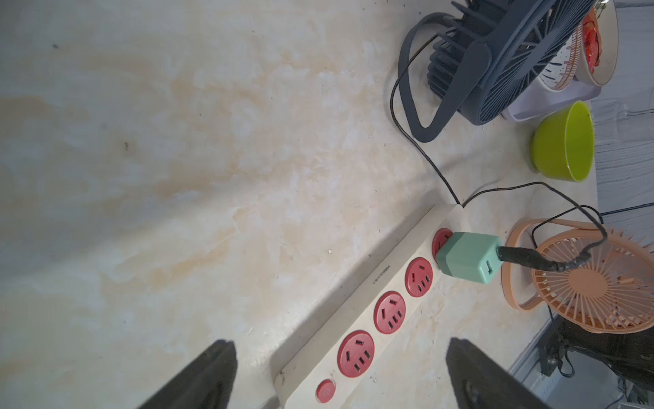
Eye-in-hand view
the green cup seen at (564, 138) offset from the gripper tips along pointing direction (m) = 0.260
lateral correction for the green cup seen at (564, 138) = right
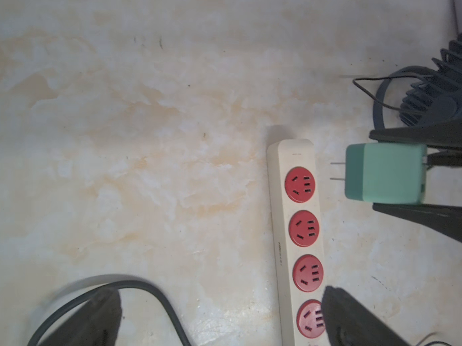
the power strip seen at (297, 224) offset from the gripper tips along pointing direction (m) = 0.126
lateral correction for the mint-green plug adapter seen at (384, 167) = right
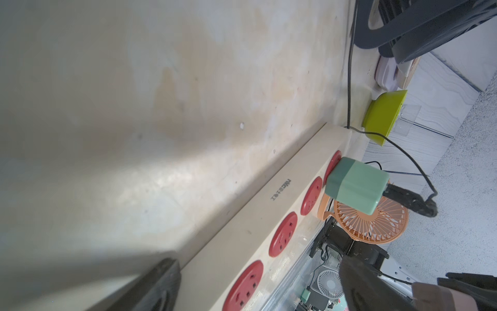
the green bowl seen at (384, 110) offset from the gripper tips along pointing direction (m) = 0.284
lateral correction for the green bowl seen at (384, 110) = right
